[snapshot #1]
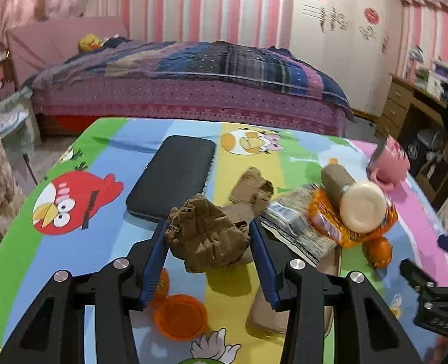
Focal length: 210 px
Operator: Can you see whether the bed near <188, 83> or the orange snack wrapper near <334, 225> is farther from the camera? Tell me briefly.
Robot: The bed is further away.
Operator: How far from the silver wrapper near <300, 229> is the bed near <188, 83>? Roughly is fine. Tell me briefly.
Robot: Best guess: 93 cm.
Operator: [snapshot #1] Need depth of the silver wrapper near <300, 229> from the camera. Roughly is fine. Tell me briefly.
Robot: I'd estimate 20 cm.
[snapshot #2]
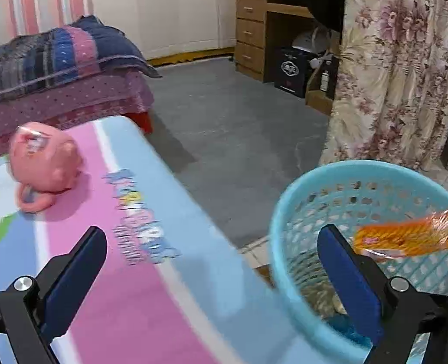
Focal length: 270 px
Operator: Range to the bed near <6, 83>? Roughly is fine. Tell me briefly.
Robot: The camera is 69 cm from the bed near <6, 83>.
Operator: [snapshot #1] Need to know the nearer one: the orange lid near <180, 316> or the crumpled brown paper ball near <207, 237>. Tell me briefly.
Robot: The crumpled brown paper ball.
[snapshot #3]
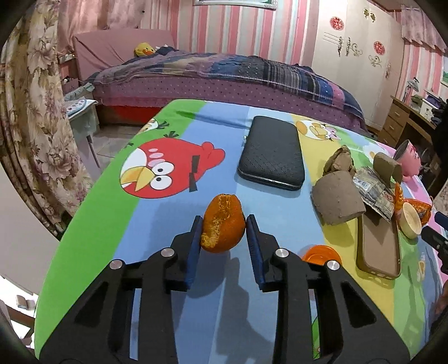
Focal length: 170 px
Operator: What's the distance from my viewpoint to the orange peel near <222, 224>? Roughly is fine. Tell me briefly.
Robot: 10 cm from the camera.
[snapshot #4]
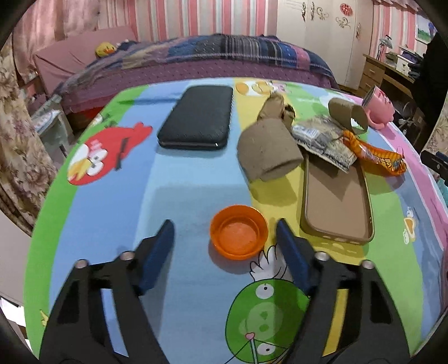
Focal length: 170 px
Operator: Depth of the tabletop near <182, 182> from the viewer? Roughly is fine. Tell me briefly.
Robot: The tabletop near <182, 182> sits about 15 cm away.
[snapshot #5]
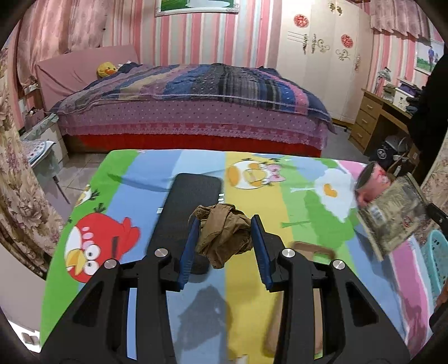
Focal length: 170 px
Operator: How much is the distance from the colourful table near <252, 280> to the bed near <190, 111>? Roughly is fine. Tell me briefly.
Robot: I'd say 92 cm.
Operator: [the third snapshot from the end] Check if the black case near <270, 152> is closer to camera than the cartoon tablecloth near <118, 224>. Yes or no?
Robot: no
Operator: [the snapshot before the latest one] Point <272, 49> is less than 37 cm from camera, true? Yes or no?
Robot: no
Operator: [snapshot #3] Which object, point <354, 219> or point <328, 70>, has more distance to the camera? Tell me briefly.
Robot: That would be point <328, 70>.
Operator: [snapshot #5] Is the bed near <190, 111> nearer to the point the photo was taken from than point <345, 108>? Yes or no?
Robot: yes
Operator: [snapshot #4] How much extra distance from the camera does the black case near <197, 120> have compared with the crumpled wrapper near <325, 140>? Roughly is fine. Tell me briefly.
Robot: Just about 3 cm.
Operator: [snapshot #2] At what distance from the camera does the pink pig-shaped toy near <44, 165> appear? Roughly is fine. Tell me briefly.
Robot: It's 24 cm away.
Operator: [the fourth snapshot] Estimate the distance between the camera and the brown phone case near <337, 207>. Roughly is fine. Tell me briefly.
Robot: Estimated at 13 cm.
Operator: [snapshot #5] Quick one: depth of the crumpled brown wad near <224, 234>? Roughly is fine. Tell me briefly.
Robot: Roughly 11 cm.
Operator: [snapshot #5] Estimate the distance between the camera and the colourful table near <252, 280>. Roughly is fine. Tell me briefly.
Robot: That's 17 cm.
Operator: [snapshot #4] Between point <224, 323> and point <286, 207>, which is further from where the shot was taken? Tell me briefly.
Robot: I think point <286, 207>.
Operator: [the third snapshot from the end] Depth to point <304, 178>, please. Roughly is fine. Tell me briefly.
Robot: That's 19 cm.
